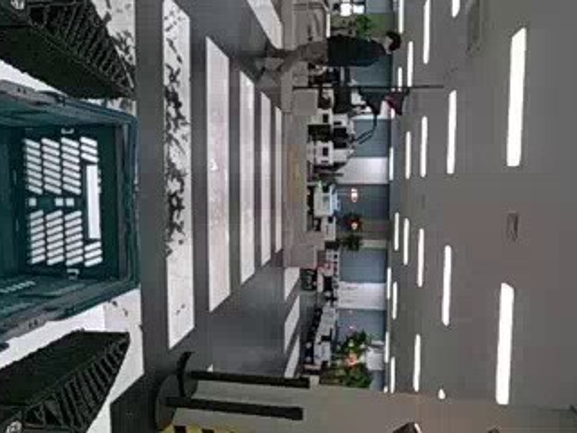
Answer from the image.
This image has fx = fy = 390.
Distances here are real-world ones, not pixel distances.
| dist pixel x=525, y=383 to pixel x=413, y=51 | 27.0 feet |
| pixel x=150, y=98 depth from viewpoint | 7.4 feet |
| pixel x=202, y=251 z distance from camera | 10.1 feet |
| extra depth of pixel x=413, y=51 over pixel x=22, y=230 | 29.6 feet |
